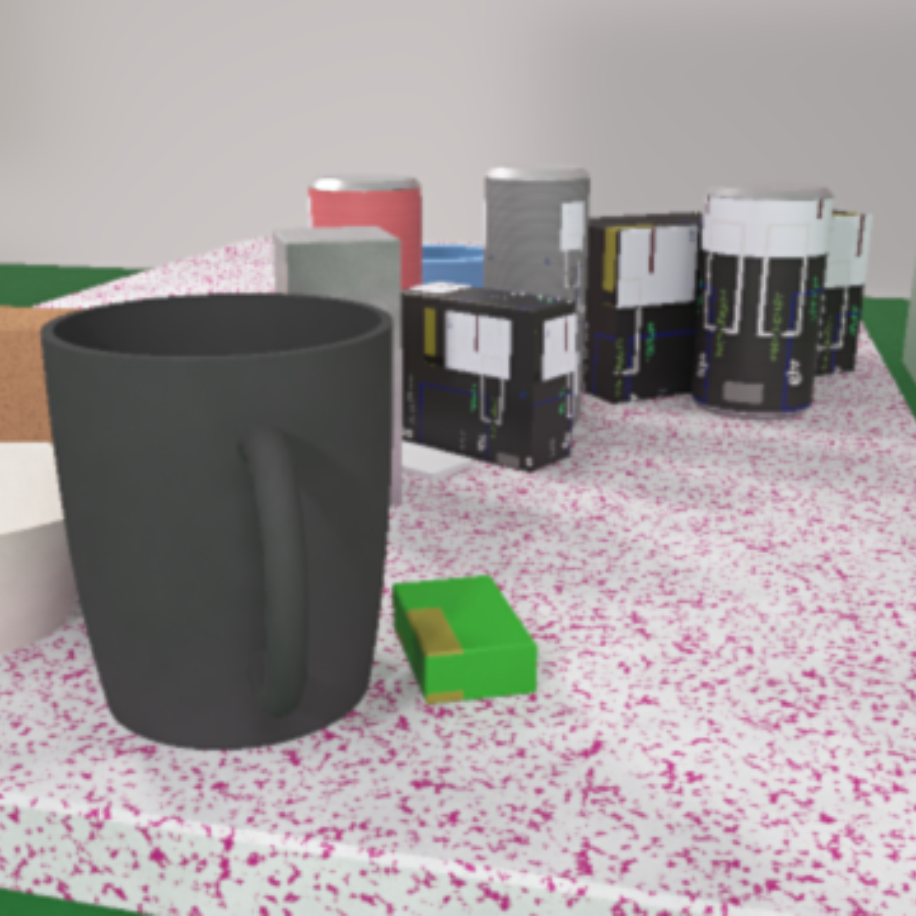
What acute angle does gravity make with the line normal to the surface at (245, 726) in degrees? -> 81
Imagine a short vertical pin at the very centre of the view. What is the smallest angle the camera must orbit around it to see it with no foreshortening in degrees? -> 18
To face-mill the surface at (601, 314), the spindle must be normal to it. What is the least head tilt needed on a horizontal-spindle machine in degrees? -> 0
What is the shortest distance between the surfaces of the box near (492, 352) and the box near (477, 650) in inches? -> 6
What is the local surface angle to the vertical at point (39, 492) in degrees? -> 25
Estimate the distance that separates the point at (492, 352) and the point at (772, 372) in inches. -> 7
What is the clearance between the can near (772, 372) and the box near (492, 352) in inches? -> 5
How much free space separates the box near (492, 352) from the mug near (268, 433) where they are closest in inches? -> 7
